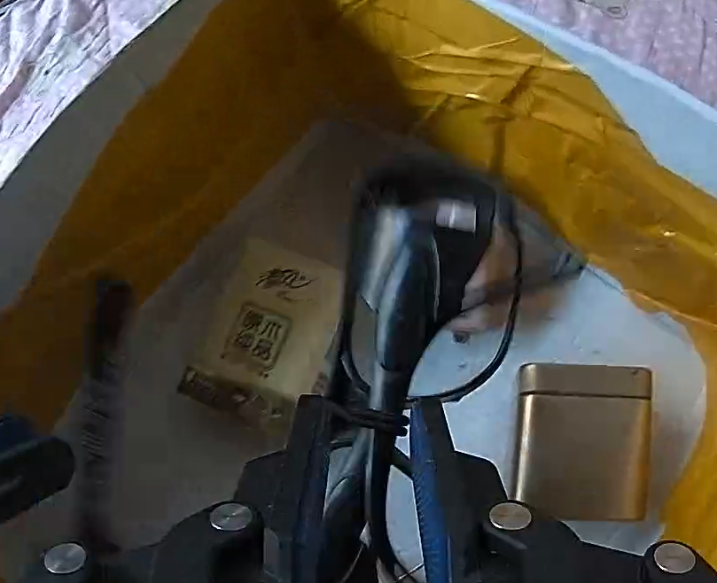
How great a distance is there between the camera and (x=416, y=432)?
0.360 ft

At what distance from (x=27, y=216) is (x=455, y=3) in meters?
0.154

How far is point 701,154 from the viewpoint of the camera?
0.396ft

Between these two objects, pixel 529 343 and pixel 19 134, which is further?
pixel 19 134

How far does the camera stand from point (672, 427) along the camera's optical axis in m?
0.192

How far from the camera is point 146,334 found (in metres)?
0.244

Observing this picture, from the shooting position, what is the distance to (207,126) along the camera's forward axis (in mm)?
203

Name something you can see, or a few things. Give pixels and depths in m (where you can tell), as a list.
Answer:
- hair dryer (411, 274)
- gold tin (584, 437): 0.160 m

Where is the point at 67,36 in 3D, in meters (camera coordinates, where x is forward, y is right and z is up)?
(0.351, -0.230, 0.197)

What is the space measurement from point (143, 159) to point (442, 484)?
16.0 centimetres

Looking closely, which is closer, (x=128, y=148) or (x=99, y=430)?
(x=128, y=148)

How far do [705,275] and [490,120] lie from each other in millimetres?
93

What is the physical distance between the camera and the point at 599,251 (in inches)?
7.93

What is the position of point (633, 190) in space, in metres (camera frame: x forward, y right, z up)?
(0.157, 0.088, 0.032)

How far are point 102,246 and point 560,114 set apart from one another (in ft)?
0.562

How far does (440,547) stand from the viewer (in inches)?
3.06

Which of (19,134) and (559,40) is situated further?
(19,134)

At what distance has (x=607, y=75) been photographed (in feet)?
0.409
